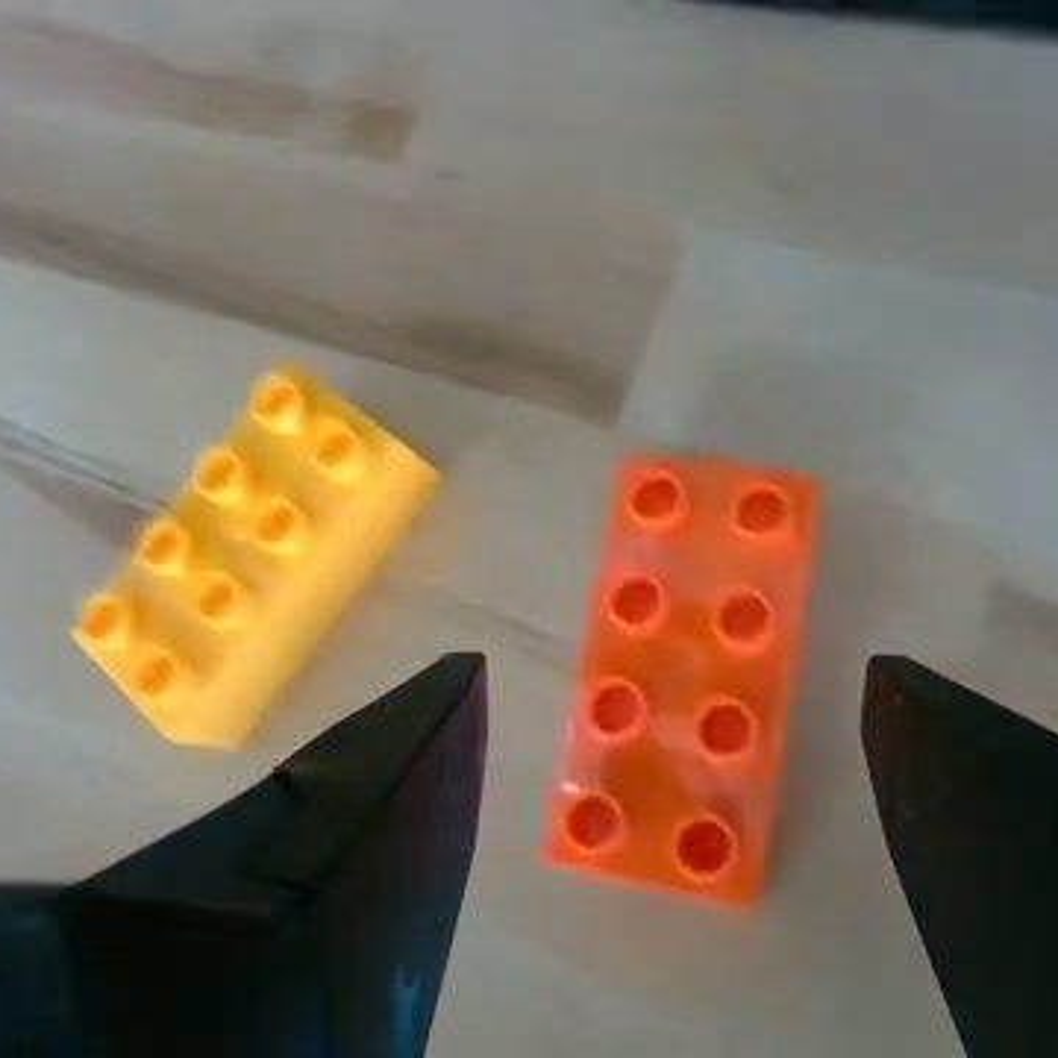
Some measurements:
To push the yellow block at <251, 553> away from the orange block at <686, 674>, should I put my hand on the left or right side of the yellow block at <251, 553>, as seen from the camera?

right

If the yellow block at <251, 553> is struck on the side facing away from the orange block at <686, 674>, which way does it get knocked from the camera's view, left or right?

right

